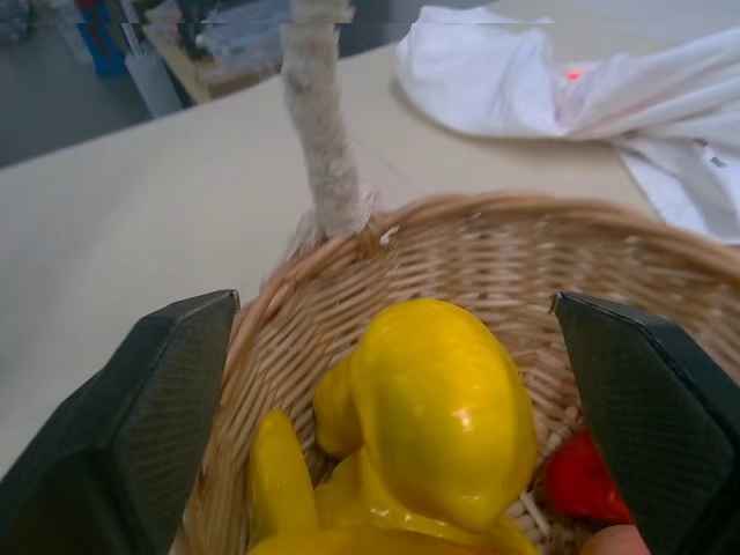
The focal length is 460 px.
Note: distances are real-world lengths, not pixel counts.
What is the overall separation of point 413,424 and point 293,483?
0.143 feet

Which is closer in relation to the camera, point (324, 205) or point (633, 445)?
point (633, 445)

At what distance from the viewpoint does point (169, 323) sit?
0.073 m

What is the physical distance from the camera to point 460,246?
0.669ft

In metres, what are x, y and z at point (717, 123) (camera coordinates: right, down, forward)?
(0.236, -0.102, 0.301)

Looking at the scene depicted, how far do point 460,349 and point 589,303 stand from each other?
0.046 metres

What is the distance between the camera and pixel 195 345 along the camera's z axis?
78 mm

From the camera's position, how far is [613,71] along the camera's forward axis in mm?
325

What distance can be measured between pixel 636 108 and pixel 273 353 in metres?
0.313

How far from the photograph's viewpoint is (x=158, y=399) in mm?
63

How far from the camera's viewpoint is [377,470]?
13.4cm

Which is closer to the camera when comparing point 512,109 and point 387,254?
point 387,254

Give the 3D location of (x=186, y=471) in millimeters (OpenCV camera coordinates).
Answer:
(-28, 31, 71)

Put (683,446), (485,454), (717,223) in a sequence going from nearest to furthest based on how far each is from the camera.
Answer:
1. (683,446)
2. (485,454)
3. (717,223)

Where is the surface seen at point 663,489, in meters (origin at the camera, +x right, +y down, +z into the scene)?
(0.044, 0.031, 0.066)

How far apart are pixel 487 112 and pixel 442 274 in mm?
240

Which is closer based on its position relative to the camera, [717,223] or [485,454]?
[485,454]

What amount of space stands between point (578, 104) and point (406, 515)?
13.23 inches

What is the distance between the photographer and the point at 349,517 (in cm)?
13.0

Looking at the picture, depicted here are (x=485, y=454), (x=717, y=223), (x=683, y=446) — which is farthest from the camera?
(x=717, y=223)

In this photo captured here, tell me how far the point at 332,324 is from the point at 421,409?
0.262ft

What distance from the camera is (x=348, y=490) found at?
13.9cm

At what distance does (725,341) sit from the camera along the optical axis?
0.166m
